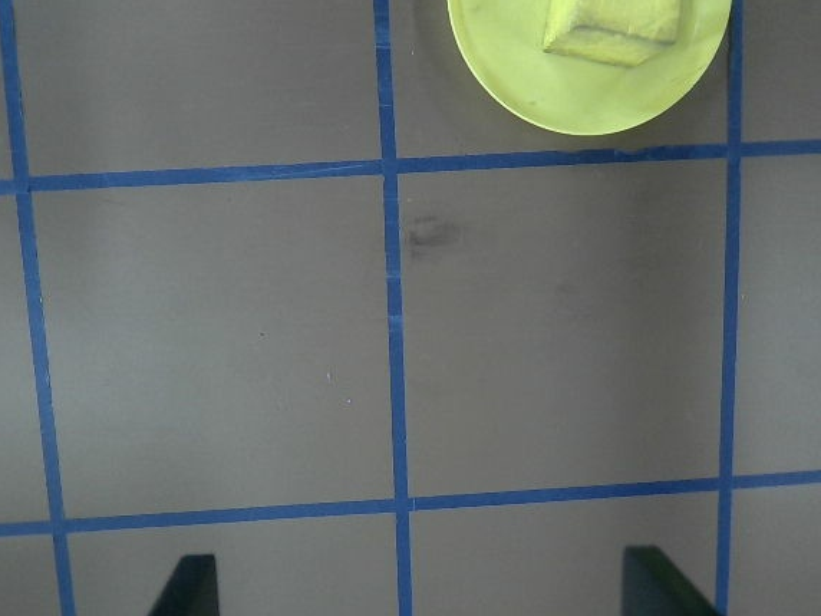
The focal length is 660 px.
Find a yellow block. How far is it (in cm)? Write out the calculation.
Position in the image: (616, 15)
Edge pixels: (547, 20), (679, 20)
Apparent size = 679 − 547 = 132 px
Physical size ≈ 7.7 cm
Distance = focal length × physical size ÷ apparent size = 660 × 7.7 ÷ 132 = 38.5 cm
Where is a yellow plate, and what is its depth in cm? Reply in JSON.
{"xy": [520, 82], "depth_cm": 43.5}
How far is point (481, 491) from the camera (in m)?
0.480
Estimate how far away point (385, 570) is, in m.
0.486
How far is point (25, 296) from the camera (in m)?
0.449
